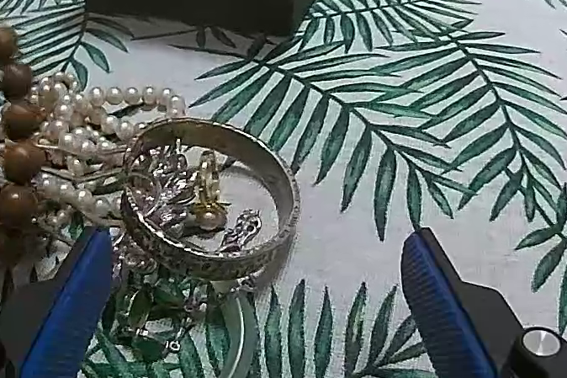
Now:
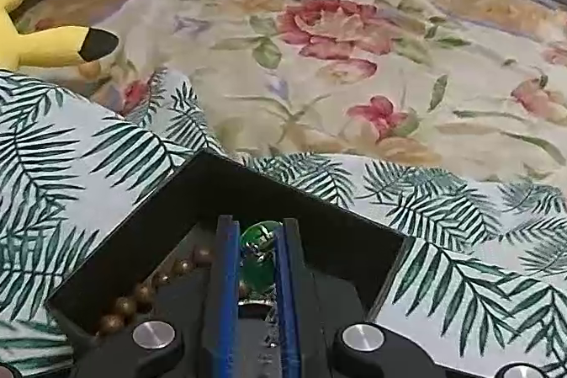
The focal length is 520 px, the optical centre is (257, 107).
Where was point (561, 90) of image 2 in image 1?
out of view
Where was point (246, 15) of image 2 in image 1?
out of view
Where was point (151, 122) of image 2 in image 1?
out of view
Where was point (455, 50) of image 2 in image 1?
out of view
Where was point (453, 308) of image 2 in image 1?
out of view
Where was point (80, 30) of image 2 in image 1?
out of view
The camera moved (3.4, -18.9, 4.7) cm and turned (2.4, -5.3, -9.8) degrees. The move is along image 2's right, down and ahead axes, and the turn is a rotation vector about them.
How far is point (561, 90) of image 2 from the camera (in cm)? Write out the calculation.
Same point in image 1: out of view, so can't triangulate
Depth ≈ 92.4 cm
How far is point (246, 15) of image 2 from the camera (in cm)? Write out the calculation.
Same point in image 1: out of view, so can't triangulate
Depth ≈ 113.5 cm
